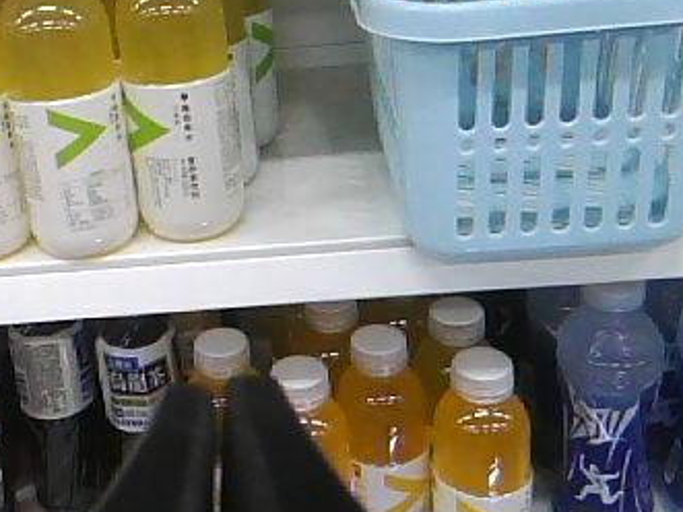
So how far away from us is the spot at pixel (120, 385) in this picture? 0.760 m.
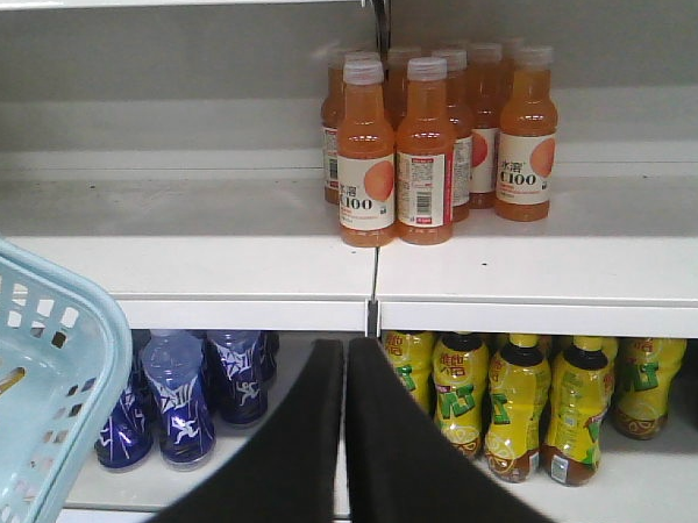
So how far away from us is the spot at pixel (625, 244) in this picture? 0.623 m.
